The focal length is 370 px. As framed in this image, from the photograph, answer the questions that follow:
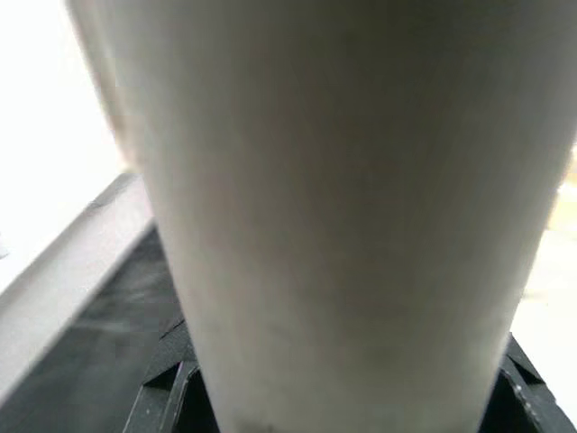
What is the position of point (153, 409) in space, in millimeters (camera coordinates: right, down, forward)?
(-23, 33, 61)

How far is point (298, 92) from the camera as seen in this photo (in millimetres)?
36

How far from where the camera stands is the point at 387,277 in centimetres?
4.5

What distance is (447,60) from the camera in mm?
34

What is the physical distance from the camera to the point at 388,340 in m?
0.050

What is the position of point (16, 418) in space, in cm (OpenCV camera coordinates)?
(-17.1, 12.8, 23.2)

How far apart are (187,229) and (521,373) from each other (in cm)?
6.3

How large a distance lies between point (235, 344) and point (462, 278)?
3.2 cm

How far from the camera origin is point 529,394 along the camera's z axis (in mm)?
62

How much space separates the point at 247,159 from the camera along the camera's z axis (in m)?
0.039

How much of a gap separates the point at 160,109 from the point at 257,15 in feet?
0.049

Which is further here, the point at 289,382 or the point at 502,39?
the point at 289,382

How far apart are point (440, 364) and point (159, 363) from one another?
48mm

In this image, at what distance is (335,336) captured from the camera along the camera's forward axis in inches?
1.94

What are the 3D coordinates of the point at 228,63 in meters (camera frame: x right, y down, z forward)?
(-0.006, -0.014, 0.036)

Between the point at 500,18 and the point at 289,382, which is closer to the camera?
the point at 500,18

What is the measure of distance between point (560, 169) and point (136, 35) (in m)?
0.051

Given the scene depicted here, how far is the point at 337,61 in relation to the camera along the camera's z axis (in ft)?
0.112

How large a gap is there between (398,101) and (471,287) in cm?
2.7

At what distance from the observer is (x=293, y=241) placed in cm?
4.3
